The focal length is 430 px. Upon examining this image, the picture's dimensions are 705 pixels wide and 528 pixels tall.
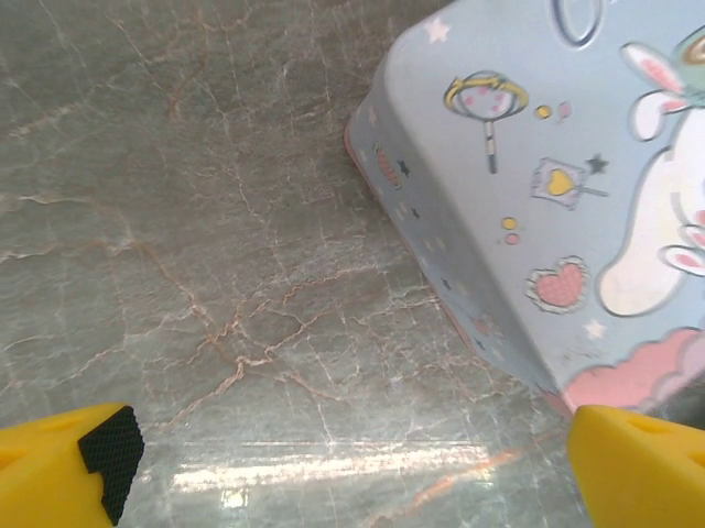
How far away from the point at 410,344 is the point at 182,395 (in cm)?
9.8

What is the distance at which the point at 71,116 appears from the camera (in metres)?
0.16

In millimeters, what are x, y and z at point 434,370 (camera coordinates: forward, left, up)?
(194, -39, -47)

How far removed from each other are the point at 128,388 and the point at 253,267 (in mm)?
69

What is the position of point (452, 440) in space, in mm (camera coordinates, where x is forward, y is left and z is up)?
(198, -48, -81)

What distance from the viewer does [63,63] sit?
160 millimetres

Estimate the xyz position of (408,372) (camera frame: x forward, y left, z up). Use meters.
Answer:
(0.192, -0.027, -0.048)

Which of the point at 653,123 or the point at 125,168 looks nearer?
the point at 653,123

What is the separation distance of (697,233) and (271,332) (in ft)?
0.49

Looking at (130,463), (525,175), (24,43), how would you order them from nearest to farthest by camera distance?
(130,463)
(525,175)
(24,43)

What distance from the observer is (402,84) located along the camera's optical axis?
0.350 feet

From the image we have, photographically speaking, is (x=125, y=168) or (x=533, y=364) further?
(x=125, y=168)

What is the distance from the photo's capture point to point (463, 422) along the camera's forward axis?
0.20m

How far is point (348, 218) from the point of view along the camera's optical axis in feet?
0.60

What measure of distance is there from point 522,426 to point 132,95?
0.727ft

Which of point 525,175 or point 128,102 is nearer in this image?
point 525,175

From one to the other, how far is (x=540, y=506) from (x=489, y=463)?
0.121ft

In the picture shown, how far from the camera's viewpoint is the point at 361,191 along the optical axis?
7.20 inches

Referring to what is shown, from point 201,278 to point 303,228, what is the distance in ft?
0.15

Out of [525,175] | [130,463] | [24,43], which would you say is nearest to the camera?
[130,463]

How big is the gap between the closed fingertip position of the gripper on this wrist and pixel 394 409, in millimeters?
105

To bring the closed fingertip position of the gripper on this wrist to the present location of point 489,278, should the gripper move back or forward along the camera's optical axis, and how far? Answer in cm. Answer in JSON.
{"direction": "forward", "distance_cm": 2.5}

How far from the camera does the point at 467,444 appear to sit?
20.0 centimetres

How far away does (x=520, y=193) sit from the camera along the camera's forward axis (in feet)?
0.38

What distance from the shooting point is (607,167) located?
0.12 metres

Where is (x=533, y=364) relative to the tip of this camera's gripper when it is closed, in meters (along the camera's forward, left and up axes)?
(0.033, -0.054, 0.005)

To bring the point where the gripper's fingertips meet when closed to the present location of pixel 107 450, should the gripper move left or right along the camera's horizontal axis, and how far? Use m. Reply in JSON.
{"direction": "left", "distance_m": 0.047}
